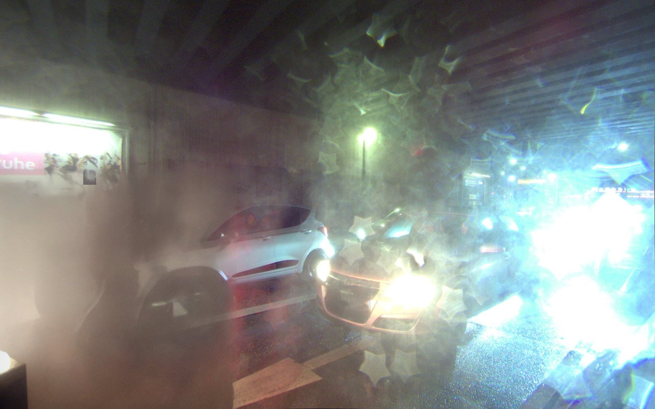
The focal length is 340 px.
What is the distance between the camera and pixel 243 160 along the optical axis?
12.3m

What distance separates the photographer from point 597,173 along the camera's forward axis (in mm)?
73047

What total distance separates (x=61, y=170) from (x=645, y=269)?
14.2 m

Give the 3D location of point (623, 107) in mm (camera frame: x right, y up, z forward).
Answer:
(12100, 3617, 13642)

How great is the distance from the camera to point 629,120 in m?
15.8

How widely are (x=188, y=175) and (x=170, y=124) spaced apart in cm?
158

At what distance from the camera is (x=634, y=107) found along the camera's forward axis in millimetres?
13610

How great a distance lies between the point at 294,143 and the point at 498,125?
10712 millimetres

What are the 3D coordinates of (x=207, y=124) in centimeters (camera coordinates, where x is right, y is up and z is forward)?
(-386, 246, 1132)

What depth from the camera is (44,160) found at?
845cm

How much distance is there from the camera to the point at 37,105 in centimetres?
842

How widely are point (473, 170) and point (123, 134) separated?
2110cm

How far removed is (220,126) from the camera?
11.6 meters

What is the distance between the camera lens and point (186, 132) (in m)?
10.9

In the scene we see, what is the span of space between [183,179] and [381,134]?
1045 cm

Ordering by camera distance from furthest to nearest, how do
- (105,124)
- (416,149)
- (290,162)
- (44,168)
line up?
(416,149) → (290,162) → (105,124) → (44,168)

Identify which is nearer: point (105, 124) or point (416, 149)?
point (105, 124)

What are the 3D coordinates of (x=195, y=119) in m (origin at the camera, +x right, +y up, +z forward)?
(-4.16, 2.55, 11.08)

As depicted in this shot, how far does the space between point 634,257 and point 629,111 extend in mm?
8449

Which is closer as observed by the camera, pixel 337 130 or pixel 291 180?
pixel 291 180

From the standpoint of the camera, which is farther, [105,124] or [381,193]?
[381,193]

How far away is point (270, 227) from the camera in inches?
229

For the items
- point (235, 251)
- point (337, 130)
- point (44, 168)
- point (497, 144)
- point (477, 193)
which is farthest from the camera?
point (477, 193)
